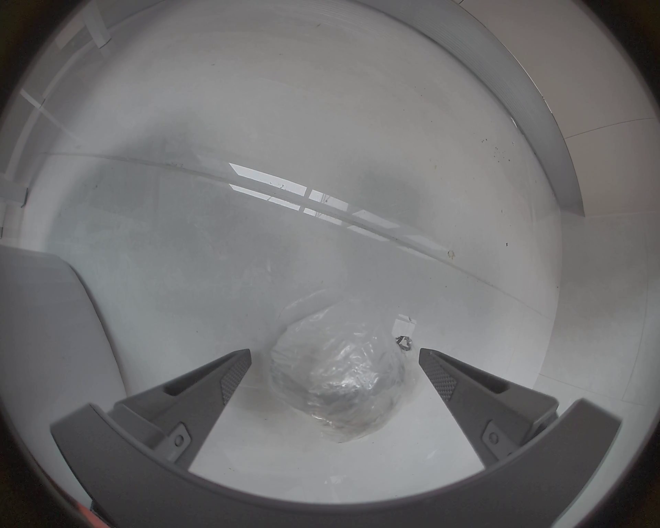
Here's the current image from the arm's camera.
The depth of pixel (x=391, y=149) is 13 cm.
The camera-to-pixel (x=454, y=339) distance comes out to 15 cm.
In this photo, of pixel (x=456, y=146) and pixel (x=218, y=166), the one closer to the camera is pixel (x=218, y=166).
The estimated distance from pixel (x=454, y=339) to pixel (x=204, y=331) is 22 cm.
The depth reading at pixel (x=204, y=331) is 9 cm.
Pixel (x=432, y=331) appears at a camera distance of 14 cm.
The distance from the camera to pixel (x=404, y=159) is 13 cm.
